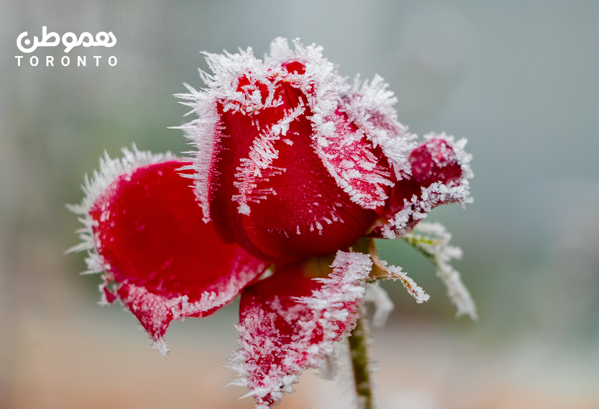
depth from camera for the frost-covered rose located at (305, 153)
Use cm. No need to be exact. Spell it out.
ten centimetres
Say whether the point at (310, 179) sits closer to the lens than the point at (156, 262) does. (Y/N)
Y
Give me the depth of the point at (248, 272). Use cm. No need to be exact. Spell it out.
thirteen centimetres
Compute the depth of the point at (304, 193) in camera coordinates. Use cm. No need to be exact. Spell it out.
ten centimetres
